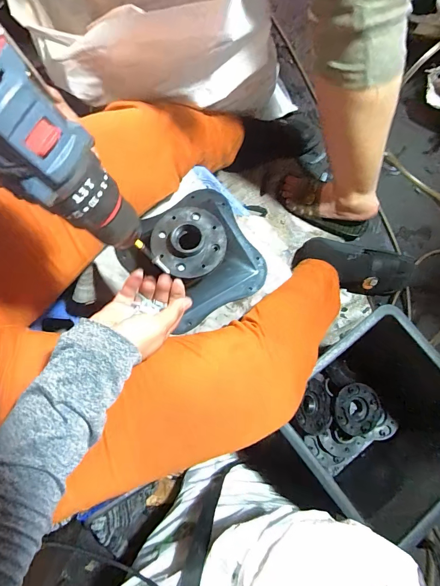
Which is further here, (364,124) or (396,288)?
(396,288)

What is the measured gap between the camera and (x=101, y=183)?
0.231m

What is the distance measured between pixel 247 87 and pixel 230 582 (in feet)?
2.660

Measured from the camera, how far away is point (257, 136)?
817 mm

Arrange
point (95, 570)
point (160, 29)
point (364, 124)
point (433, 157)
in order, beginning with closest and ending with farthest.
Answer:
point (160, 29) → point (364, 124) → point (95, 570) → point (433, 157)

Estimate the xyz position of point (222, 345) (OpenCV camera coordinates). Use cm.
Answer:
(0.3, 6.2, 40.0)

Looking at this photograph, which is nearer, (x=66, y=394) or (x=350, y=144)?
(x=66, y=394)

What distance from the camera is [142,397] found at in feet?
1.194

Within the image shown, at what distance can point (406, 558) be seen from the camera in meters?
0.398

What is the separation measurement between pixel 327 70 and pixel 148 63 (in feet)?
0.832

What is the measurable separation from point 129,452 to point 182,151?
37.3cm

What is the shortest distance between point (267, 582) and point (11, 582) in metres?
0.305

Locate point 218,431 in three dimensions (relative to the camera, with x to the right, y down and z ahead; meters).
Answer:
(-0.001, 0.147, 0.358)

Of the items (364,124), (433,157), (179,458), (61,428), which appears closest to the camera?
(61,428)

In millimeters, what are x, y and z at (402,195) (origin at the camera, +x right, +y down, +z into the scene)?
(450, -240, 833)

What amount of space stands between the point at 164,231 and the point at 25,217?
16.0 centimetres

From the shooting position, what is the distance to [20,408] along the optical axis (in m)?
0.293

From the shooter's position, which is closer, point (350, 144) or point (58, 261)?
point (58, 261)

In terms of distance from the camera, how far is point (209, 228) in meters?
0.445

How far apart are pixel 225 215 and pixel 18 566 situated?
44.9cm

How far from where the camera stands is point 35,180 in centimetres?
19.8

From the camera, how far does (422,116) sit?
33.68 inches

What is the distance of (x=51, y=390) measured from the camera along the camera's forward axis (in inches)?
11.36
